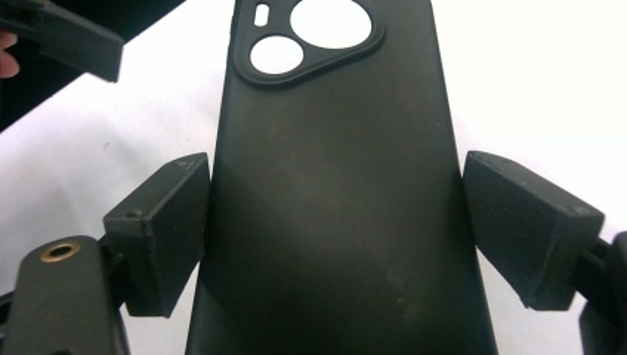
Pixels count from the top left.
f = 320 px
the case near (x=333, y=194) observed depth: 0.100 m
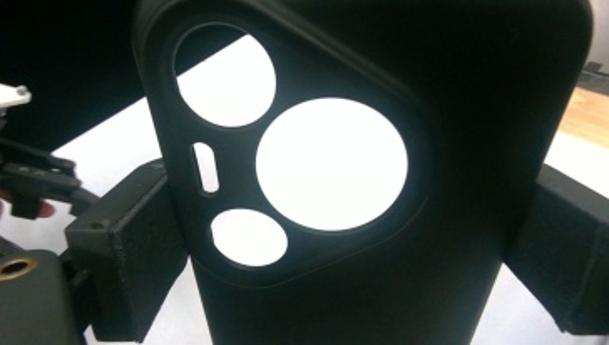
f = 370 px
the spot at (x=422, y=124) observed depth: 0.068 m
